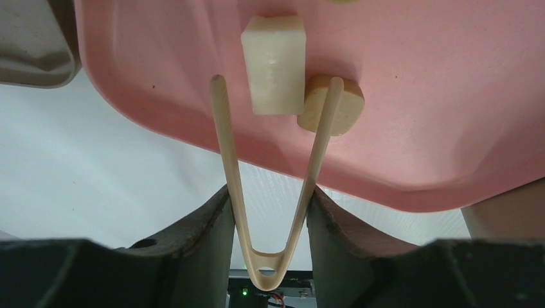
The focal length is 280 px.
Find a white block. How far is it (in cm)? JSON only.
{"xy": [273, 36], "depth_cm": 8.9}
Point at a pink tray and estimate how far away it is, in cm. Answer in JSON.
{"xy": [441, 147], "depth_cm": 14.9}
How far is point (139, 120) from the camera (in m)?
0.130
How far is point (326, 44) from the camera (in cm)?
10.5
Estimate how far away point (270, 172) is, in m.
0.185
